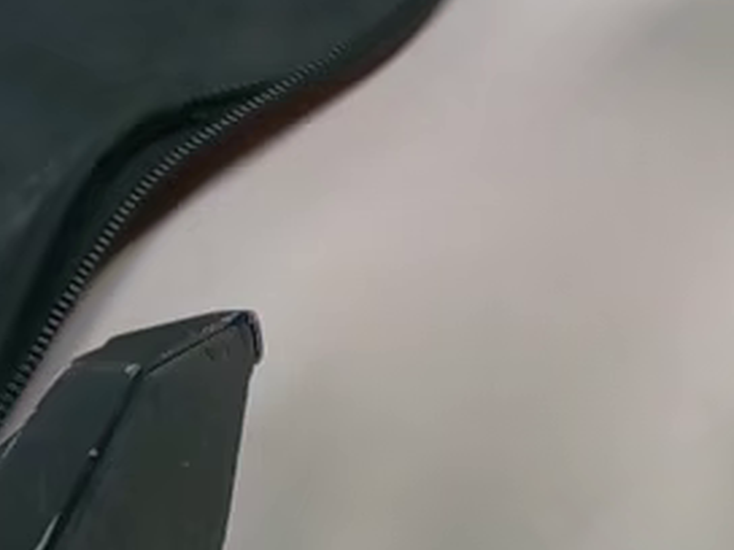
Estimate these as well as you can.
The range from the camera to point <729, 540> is one hundred forty-six millimetres.
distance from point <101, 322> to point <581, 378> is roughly eighty-eight millimetres
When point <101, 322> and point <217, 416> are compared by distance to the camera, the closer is point <217, 416>.
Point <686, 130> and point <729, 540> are eighty-seven millimetres apart.
